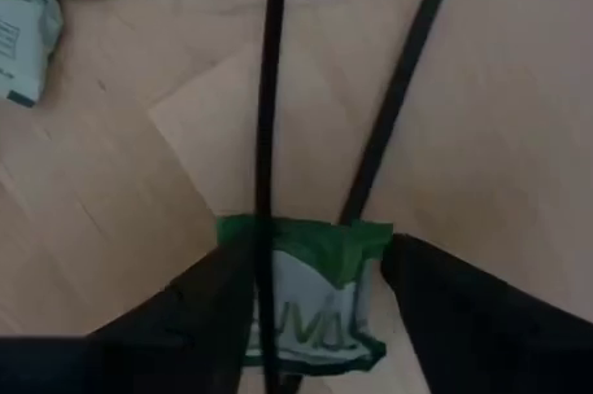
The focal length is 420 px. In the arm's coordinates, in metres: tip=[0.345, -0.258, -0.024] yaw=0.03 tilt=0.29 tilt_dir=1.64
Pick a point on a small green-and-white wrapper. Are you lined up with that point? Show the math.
Small green-and-white wrapper: pixel (308, 302)
Going straight down, the gripper lands at: (331, 250)
Gap right in the image ≈ -0.006 m
Gap up in the image ≈ -0.009 m
Image right, in the arm's axes = (cos(yaw), sin(yaw)) = (cos(0.03), sin(0.03)) = (1.000, 0.030)
Image up, in the arm's axes = (-sin(yaw), cos(yaw)) = (-0.030, 1.000)
Move = gap right × image right + gap up × image up = -0.006 × (1.000, 0.030) + (-0.009) × (-0.030, 1.000) = (-0.006, -0.009) m
Target = tip + move = (0.345, -0.258) + (-0.006, -0.009) = (0.339, -0.267) m
Length of the move = √((-0.006)² + (-0.009)²) = 0.011 m
Lined up (within 0.02 m)? 0.011 < 0.02, so yes
